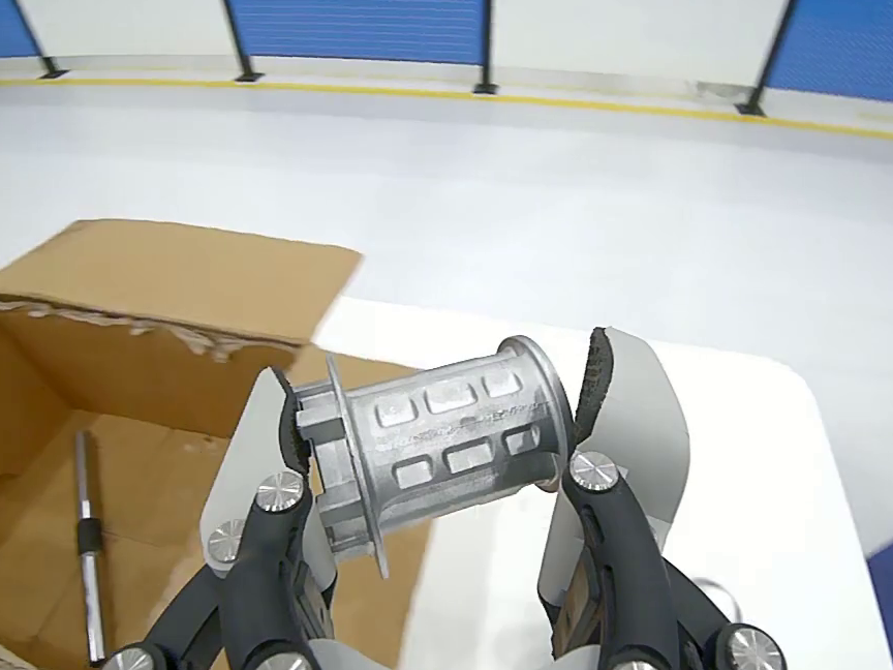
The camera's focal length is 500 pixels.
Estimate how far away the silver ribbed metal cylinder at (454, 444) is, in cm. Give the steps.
True size ~ 7.7 cm
Endpoints: (319, 475), (570, 418)
Size in pixels = sqrt((570 - 319)**2 + (475 - 418)**2) = 257 px
Distance = focal length * true size / size in pixels = 500 * 7.7 / 257 = 15.0 cm
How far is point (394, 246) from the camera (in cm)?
180.1
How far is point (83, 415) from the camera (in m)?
0.488
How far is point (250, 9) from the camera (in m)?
2.589
